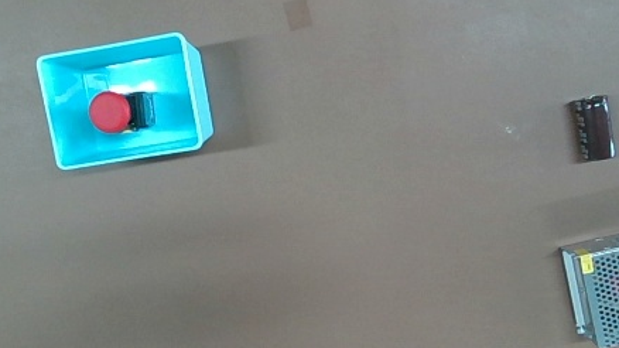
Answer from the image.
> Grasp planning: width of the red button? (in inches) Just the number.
1.5
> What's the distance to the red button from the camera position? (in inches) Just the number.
19.9
